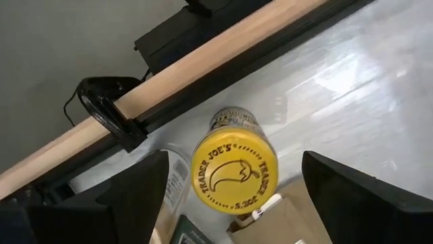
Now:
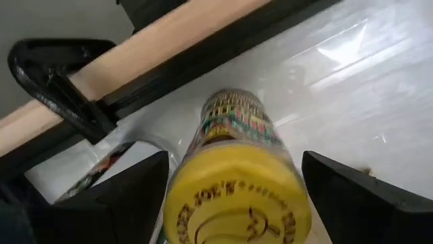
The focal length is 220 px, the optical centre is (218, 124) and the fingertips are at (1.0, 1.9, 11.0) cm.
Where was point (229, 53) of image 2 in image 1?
[228, 80]
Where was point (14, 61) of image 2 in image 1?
[82, 92]
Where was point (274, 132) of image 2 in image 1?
[260, 131]
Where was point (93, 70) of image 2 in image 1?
[129, 97]
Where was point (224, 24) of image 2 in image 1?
[225, 60]
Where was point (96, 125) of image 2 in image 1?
[132, 135]
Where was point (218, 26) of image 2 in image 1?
[221, 61]
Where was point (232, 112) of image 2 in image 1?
[230, 117]
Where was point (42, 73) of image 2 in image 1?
[97, 100]
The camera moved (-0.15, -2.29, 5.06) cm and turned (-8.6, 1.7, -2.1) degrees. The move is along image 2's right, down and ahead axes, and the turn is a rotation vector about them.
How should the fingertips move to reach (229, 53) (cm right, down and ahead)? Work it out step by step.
In image 1: (228, 80)
Lens distortion: small
With the camera's turn undone = (228, 80) rotated by (8.6, -1.7, 2.1) degrees = (224, 45)
Disparity in y = 45 − 53 = -8 px, too small to triangulate
Depth ≈ 14.6 cm
Right of the camera = (x − centre x) × depth ÷ focal length = (229 − 218) × 14.6 ÷ 220 = 0.7 cm
Down from the camera = (y − centre y) × depth ÷ focal length = (53 − 124) × 14.6 ÷ 220 = -4.7 cm
From the fingertips = (right, down, depth) − fingertips = (0.7, -4.7, 14.6) − (1.0, 1.9, 11.0) = (-0.3, -6.6, 3.6) cm
If I closed now, would that point be between the fingertips? no
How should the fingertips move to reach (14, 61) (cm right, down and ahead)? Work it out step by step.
In image 1: (82, 92)
Lens distortion: small
With the camera's turn undone = (82, 92) rotated by (8.6, -1.7, 2.1) degrees = (70, 51)
Disparity in x = 70 − 14 = 56 px
Pixels from centre = 70 − 218 = -148 px
Depth = (focal length × move right − pixels from centre × move ahead) ÷ disparity = (220 × (-0.15) − (-148) × 5.06) ÷ 56 = (-33 − (-748.88)) ÷ 56 = 715.88 ÷ 56 = 12.8 cm
Right of the camera = (x − centre x) × depth ÷ focal length = (14 − 218) × 12.8 ÷ 220 = -11.9 cm
Down from the camera = (y − centre y) × depth ÷ focal length = (61 − 124) × 12.8 ÷ 220 = -3.7 cm
From the fingertips = (right, down, depth) − fingertips = (-11.9, -3.7, 12.8) − (1.0, 1.9, 11.0) = (-12.9, -5.6, 1.8) cm
If I closed now, would that point be between the fingertips? no
